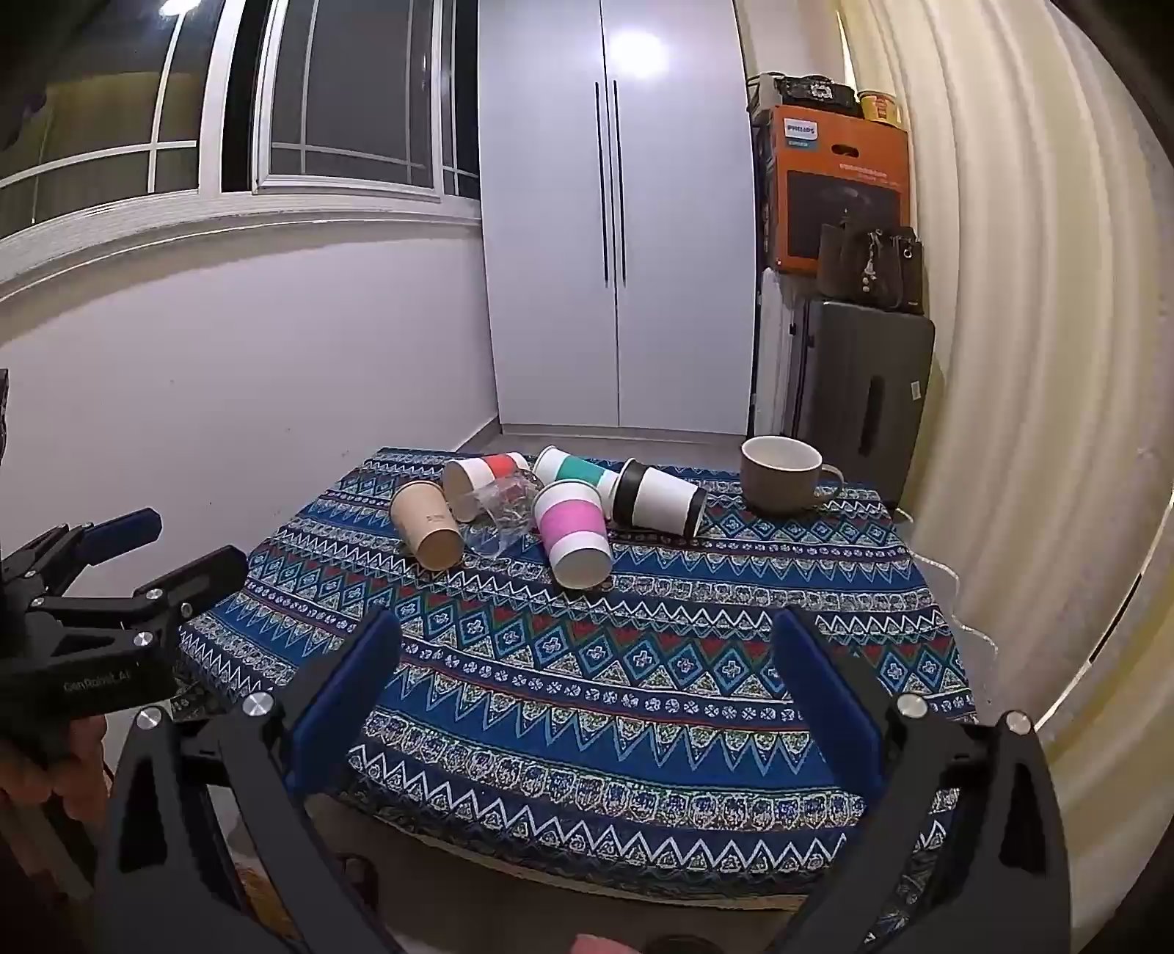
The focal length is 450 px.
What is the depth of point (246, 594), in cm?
40.2
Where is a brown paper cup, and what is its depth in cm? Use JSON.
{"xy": [422, 514], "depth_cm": 43.8}
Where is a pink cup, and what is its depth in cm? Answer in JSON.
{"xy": [569, 508], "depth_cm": 42.7}
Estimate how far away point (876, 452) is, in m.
1.044
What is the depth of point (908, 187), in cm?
82.7
